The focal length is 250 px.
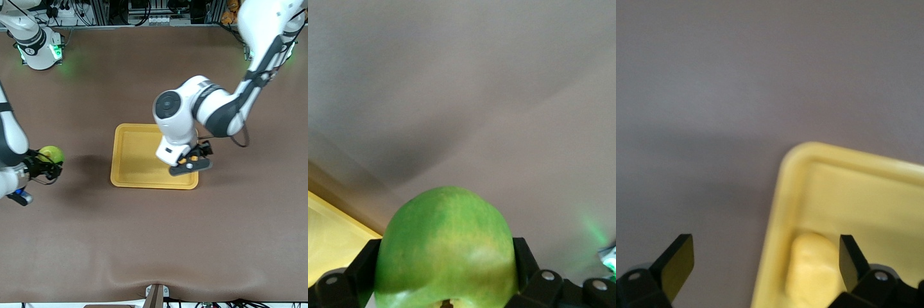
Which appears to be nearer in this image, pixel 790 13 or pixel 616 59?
pixel 790 13

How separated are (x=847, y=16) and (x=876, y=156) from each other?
156mm

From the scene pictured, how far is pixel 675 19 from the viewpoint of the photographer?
1.071 ft

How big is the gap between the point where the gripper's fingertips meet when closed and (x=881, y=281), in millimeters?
82

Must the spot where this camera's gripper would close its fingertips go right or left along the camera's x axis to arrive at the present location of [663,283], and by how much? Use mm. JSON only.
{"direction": "left", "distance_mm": 47}

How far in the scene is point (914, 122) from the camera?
0.254m

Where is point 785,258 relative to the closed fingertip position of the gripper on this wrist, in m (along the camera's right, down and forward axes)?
(0.022, 0.067, 0.144)

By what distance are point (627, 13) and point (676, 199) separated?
262 mm

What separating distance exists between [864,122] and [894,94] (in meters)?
0.042

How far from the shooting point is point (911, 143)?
257 mm

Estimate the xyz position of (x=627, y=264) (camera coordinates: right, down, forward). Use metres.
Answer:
(-0.213, 0.166, 0.378)

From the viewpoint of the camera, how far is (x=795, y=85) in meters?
0.288

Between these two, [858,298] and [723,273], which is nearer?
[858,298]

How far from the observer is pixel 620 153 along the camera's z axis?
36.8 centimetres

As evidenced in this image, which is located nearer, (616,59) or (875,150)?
(875,150)

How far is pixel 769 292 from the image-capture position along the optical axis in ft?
1.024

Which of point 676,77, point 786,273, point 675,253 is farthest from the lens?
point 676,77

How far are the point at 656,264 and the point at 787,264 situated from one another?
225 millimetres

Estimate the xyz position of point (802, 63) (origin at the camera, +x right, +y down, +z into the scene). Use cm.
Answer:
(3.8, -10.4, 28.5)

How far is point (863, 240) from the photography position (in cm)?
28.1

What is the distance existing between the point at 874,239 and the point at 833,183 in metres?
0.078

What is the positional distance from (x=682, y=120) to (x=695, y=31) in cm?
11.4

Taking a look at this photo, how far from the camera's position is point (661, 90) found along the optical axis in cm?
34.1

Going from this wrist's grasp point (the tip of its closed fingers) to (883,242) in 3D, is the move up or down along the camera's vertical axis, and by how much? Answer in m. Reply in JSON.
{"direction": "down", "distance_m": 0.037}

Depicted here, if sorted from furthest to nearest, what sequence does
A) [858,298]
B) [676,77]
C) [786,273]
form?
[676,77]
[786,273]
[858,298]

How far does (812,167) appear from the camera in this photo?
29.3 cm

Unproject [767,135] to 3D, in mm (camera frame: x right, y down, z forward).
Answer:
(-3, -22, 303)
